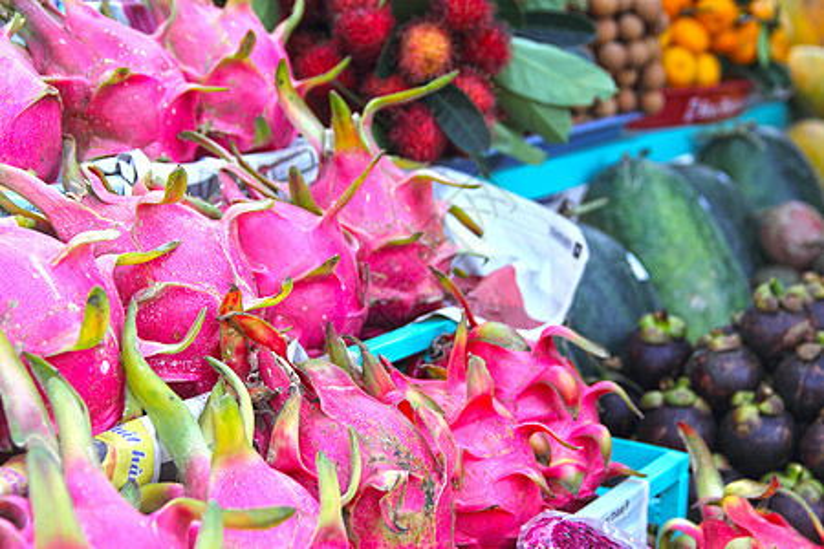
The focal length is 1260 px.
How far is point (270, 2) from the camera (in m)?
1.22
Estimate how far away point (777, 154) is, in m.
1.87
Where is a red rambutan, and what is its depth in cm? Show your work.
Pixel: (423, 52)
Endpoints: (420, 83), (429, 21)
Apparent span = √((429 − 420)² + (83 − 21)²) = 63 px
Actual span ≈ 5.8 cm
Distance = focal length × actual span ÷ apparent span = 1260 × 5.8 ÷ 63 = 116.0 cm
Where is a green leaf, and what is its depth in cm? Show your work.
Pixel: (553, 75)
Endpoints: (506, 66), (616, 90)
Apparent span = √((616 − 506)² + (90 − 66)²) = 113 px
Actual span ≈ 11.8 cm
Distance = focal length × actual span ÷ apparent span = 1260 × 11.8 ÷ 113 = 131.6 cm
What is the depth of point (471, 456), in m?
0.81
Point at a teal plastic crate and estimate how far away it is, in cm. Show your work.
Pixel: (623, 449)
Endpoints: (392, 332), (685, 493)
Apparent span = √((685 − 392)² + (493 − 332)²) = 334 px
Actual span ≈ 25.3 cm
Distance = focal length × actual span ÷ apparent span = 1260 × 25.3 ÷ 334 = 95.4 cm
